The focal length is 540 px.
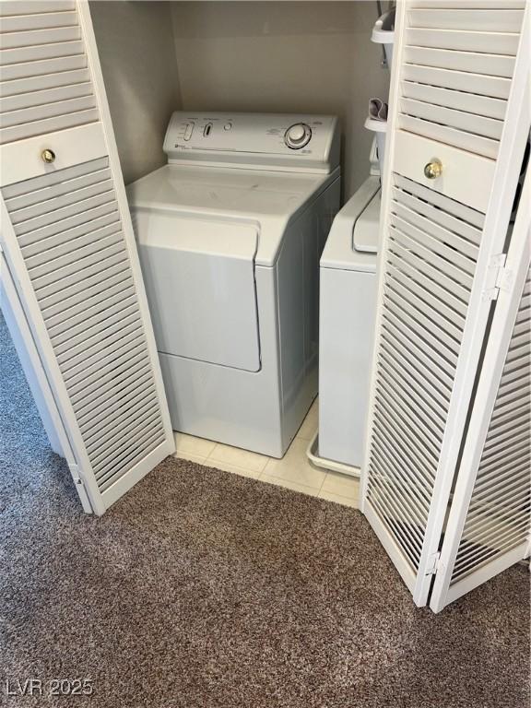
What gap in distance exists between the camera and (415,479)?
1.46 meters

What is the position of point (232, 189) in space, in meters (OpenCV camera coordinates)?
(-0.12, -0.61, 1.99)

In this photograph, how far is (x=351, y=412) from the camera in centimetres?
190

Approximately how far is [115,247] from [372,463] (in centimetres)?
107

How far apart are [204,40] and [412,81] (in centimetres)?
144

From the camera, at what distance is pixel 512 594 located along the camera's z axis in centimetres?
159

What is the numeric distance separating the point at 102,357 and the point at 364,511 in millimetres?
1019

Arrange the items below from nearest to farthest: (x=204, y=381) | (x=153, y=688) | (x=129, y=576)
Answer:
1. (x=153, y=688)
2. (x=129, y=576)
3. (x=204, y=381)

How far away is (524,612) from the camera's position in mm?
1538

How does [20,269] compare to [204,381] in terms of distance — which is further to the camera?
[204,381]

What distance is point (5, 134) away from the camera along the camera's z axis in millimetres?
1348

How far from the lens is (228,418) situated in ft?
6.95

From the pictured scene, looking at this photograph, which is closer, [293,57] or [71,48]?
[71,48]

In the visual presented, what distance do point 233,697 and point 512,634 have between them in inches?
30.6

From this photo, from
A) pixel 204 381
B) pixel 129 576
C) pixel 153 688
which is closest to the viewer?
pixel 153 688

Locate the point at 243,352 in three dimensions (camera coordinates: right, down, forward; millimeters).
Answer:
(-76, -5, 1900)

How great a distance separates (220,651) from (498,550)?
849mm

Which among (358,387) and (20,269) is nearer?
(20,269)

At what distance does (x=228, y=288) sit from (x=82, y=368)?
1.74 feet

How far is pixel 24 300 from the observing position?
150cm

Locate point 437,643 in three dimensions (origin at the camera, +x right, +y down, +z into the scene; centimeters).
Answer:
(47, 79, 148)

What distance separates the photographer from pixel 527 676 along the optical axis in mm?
1400

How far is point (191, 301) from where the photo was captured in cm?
189
